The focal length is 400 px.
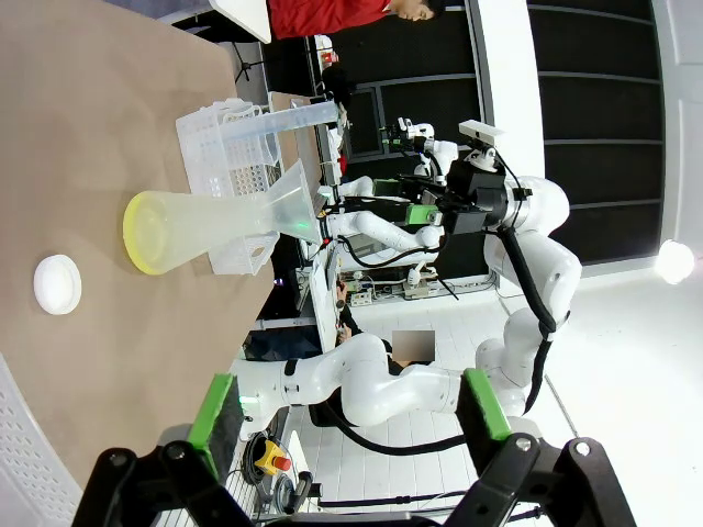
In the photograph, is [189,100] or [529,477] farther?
[189,100]

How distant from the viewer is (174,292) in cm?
51.3

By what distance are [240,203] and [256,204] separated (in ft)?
0.07

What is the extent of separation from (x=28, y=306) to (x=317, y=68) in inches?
167.98

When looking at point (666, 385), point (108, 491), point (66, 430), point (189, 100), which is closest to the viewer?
point (108, 491)

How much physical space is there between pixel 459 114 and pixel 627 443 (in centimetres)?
399.6

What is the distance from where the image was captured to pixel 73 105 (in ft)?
1.03

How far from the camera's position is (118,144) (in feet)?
1.31

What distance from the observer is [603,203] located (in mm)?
4468

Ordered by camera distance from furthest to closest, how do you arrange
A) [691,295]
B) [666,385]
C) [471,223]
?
[691,295], [666,385], [471,223]

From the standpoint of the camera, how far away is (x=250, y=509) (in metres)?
0.91

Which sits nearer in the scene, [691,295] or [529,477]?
[529,477]

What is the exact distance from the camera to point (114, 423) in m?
0.34

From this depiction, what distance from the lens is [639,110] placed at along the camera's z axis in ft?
12.55

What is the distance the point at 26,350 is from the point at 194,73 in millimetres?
571

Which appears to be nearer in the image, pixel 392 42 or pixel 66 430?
pixel 66 430

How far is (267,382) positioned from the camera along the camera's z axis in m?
0.89

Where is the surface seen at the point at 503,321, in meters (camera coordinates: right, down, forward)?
(1.859, 0.602, 4.539)

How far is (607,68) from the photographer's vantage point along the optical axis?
367.6 cm

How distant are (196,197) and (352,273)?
3075mm

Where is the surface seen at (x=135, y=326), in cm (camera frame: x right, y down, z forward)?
(-24.7, 6.4, 41.3)

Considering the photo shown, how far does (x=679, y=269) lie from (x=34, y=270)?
17.691 ft

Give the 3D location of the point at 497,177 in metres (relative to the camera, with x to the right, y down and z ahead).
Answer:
(0.201, -0.128, 0.507)
